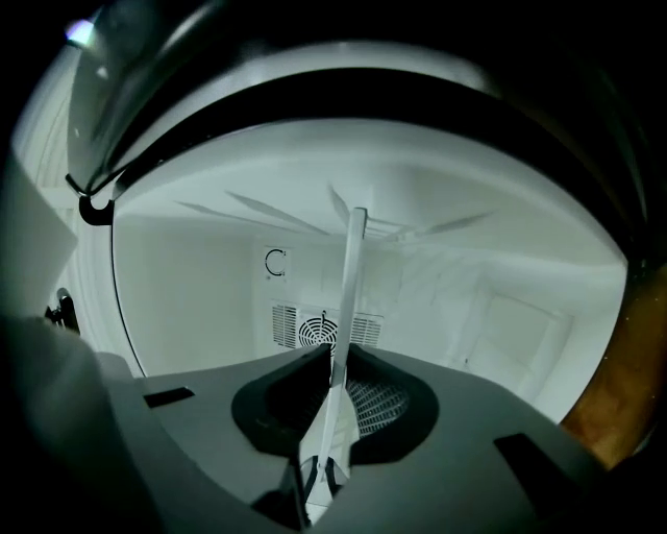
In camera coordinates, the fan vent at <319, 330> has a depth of 0.253 metres.
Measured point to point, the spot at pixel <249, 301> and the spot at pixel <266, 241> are 0.117 metres apart.
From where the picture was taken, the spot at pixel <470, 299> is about 0.202 metres away.
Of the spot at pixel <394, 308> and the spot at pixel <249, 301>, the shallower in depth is the spot at pixel <394, 308>.
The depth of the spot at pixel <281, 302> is 0.257 metres.
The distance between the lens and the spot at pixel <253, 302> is 0.267 metres.
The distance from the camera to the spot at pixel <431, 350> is 0.226 metres.
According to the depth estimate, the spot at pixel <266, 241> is 0.247 metres from the camera.
